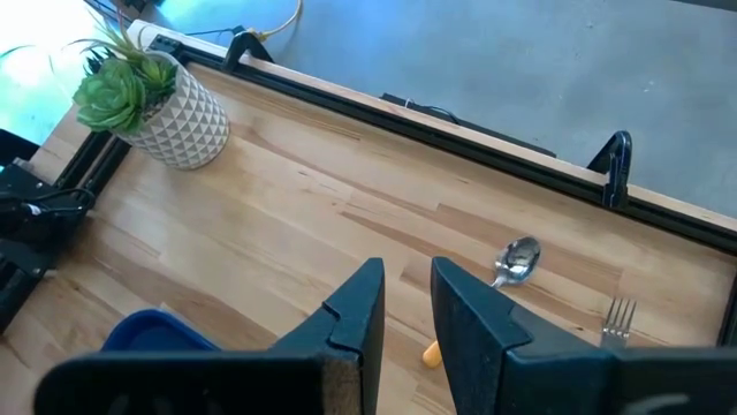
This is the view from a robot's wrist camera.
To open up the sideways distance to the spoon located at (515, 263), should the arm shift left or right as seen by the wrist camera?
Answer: left
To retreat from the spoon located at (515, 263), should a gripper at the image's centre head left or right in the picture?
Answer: left
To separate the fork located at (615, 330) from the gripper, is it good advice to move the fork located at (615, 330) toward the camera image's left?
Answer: no
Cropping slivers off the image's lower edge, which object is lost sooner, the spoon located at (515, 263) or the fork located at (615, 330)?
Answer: the fork
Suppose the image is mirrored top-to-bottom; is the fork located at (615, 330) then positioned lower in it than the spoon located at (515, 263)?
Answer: no
